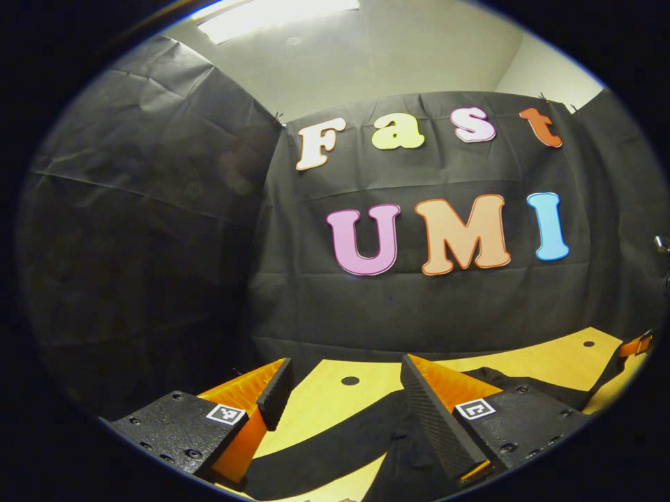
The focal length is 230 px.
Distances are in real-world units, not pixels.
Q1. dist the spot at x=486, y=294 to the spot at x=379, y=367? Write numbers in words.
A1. Forty-six centimetres

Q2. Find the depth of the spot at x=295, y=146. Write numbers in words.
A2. One hundred seven centimetres

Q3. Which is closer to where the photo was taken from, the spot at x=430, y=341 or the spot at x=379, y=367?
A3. The spot at x=379, y=367

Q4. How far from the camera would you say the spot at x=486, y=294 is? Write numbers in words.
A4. Sixty-three centimetres

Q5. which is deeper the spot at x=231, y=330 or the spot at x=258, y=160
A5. The spot at x=258, y=160

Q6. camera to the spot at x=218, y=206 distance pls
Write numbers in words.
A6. Seventy-three centimetres

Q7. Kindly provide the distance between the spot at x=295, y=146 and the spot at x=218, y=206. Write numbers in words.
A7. Sixty-one centimetres

